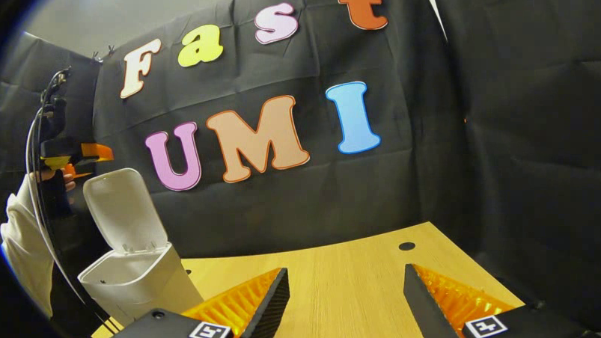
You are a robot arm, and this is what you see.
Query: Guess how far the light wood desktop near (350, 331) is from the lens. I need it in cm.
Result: 35.7 centimeters
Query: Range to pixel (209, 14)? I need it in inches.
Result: 36.1 inches
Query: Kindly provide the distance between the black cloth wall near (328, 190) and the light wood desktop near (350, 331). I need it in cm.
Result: 57.2 centimeters
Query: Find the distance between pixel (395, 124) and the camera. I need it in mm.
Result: 832 millimeters
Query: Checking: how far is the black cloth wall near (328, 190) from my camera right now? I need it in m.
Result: 0.867 meters
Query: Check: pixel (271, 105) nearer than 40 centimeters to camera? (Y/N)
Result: N
